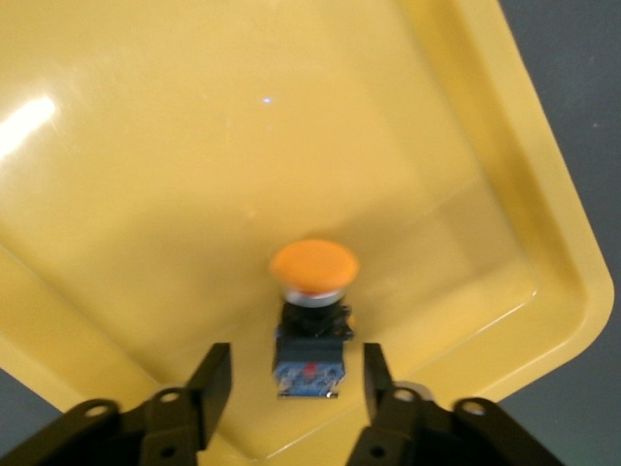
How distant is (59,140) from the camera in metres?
0.164

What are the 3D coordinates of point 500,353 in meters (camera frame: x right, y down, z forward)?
(0.107, 0.068, 0.214)

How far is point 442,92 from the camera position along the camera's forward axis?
176 mm

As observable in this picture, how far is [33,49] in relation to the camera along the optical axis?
5.98 inches

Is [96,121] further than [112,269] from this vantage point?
No

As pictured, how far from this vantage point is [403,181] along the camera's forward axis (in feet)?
0.620

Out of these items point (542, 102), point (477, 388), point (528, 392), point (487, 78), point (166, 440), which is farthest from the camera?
point (528, 392)

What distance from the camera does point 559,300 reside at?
0.210 meters

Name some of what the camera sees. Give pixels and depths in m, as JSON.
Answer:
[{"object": "orange-capped button", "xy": [310, 315], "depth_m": 0.160}]

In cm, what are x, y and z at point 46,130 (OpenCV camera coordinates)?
(-11.7, -4.5, 16.3)

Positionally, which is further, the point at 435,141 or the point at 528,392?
the point at 528,392

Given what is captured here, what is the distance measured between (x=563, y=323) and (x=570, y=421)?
11.2 cm

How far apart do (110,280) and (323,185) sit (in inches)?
4.66

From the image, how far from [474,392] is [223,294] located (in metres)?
0.150

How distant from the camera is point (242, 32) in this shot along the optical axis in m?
0.158

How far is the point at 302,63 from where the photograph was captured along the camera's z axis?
16.5 cm

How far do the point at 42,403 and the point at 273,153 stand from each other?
0.196 metres

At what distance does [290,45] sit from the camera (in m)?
0.162
